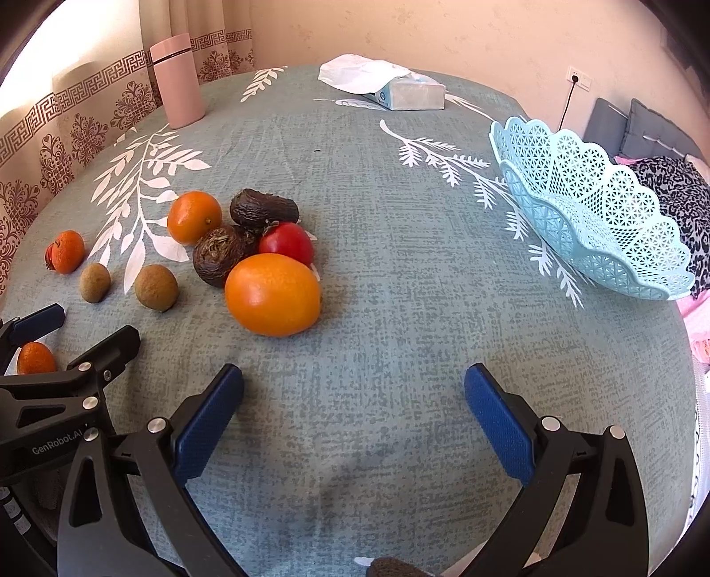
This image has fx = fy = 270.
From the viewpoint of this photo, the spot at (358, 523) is 7.5 cm away.
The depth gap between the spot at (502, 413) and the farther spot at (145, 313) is 5.5 cm.
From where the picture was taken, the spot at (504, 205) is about 19.0 cm away.
